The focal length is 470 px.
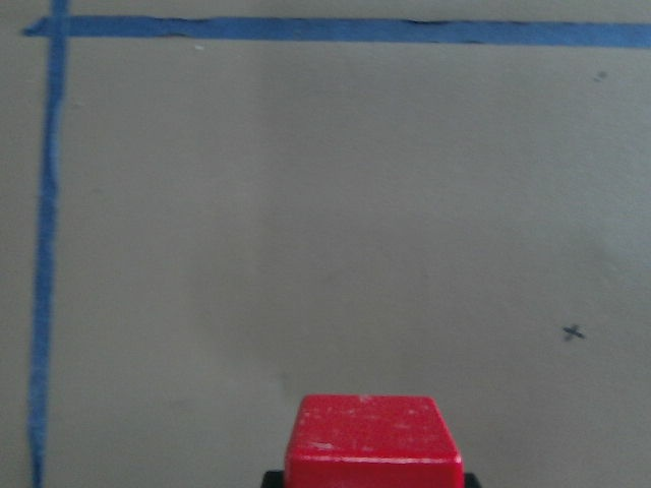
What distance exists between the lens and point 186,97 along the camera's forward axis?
0.709 feet

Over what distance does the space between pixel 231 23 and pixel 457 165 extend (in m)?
0.120

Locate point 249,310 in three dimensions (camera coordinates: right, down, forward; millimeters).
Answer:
(-35, 31, 212)

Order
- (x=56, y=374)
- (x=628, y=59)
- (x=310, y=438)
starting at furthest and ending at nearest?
(x=56, y=374), (x=628, y=59), (x=310, y=438)

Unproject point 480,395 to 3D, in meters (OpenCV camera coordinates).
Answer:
(0.066, 0.066, 0.202)

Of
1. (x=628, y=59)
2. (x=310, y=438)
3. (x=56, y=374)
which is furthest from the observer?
(x=56, y=374)

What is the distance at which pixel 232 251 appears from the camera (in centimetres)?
21.3

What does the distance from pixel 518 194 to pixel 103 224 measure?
187mm

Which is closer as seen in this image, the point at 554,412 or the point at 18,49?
the point at 554,412

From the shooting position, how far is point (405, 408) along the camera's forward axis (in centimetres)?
16.1

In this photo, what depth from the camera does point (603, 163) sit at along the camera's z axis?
197 millimetres

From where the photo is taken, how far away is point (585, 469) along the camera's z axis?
7.76 inches

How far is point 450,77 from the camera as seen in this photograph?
0.669ft

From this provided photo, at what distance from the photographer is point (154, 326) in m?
0.217

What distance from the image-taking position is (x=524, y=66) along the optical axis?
0.201m

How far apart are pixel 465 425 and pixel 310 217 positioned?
4.42 inches

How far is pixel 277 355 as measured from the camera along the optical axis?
21.1 centimetres

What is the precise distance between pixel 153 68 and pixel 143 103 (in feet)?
0.054

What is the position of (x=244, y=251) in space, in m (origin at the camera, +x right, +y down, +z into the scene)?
(-0.037, 0.004, 0.213)

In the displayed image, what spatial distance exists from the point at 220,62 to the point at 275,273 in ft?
0.327

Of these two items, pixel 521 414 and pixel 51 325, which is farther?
pixel 51 325

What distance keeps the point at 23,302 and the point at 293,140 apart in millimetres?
150
